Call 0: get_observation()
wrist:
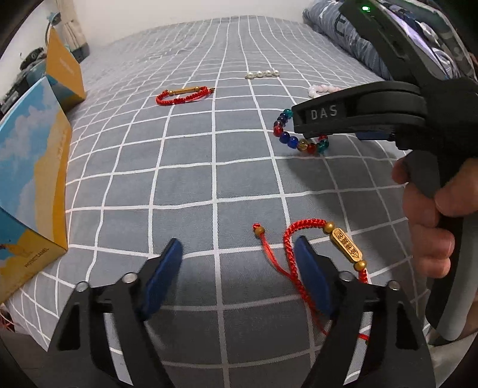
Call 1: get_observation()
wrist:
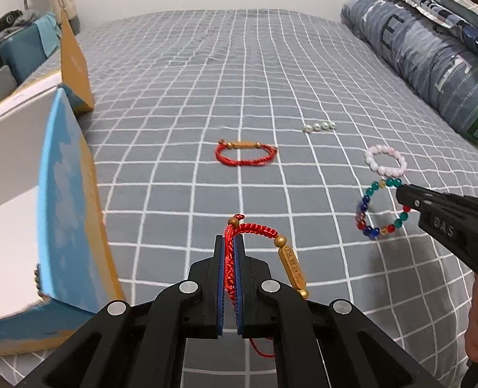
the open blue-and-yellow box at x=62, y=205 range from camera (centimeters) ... 12
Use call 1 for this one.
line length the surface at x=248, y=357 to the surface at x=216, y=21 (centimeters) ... 105
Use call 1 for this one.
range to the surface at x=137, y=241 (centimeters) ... 21
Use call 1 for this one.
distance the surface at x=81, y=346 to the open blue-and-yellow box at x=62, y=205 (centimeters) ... 11
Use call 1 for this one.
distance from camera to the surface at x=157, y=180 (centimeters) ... 25
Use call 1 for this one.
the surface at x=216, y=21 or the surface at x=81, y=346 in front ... surface at x=81, y=346
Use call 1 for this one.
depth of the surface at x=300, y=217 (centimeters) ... 23
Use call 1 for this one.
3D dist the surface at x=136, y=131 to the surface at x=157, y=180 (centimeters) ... 12
